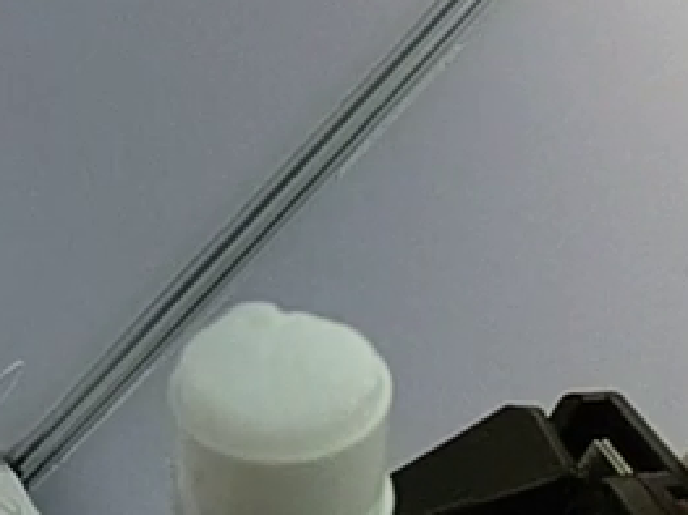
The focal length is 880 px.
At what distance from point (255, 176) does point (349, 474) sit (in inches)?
32.19

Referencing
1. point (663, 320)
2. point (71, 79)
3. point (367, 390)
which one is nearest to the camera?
point (367, 390)

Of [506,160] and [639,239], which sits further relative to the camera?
[506,160]

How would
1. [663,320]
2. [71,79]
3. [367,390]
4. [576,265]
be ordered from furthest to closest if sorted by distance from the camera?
[576,265] → [663,320] → [71,79] → [367,390]

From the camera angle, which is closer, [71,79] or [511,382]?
[71,79]

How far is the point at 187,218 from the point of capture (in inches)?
32.98

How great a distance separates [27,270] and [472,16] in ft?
1.715

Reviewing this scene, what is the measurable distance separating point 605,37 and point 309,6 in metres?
0.302

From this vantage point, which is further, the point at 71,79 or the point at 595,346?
the point at 595,346

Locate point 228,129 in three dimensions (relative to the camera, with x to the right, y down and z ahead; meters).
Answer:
(-0.106, -0.118, 0.806)

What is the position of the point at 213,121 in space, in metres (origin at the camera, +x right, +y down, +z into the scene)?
(-0.118, -0.123, 0.787)

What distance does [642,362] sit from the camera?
0.719m

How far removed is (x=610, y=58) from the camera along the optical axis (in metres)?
0.831

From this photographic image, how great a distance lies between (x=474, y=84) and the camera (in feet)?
2.892

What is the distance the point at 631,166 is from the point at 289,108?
0.332 metres

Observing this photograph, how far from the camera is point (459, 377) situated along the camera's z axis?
2.544 ft

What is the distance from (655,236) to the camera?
75.3 cm

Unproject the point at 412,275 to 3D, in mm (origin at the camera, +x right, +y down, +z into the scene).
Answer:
(64, 17, 829)

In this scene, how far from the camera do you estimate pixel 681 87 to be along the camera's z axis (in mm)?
793

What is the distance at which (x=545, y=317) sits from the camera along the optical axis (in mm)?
766

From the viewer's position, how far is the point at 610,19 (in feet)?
2.783

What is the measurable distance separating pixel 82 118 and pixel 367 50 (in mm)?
320

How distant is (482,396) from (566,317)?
0.099 meters
